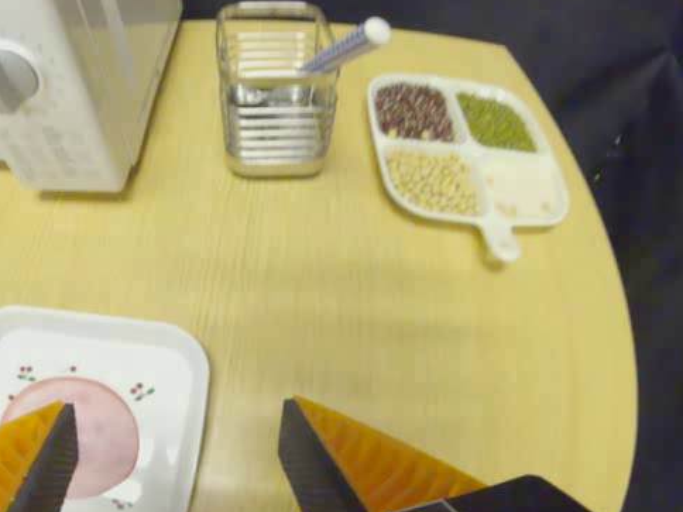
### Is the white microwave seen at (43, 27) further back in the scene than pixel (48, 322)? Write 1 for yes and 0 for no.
0

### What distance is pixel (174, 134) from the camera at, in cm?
31.9 cm.

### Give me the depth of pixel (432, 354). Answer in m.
0.266 m.

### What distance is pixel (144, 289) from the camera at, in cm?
25.1 cm.

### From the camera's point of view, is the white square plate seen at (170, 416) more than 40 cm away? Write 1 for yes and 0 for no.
0

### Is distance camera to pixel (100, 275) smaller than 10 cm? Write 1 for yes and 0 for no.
0

